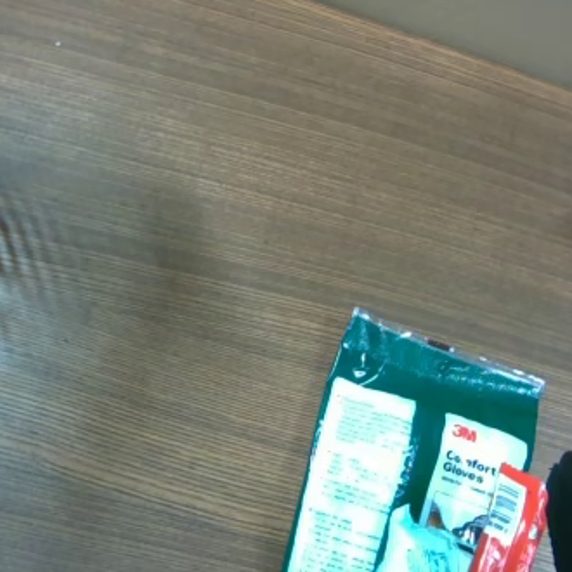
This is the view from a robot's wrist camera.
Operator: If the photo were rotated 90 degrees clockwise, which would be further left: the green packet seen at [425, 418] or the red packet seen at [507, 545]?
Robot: the red packet
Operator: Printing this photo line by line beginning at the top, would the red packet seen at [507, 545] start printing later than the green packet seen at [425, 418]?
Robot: yes
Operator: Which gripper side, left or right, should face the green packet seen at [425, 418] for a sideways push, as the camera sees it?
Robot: right
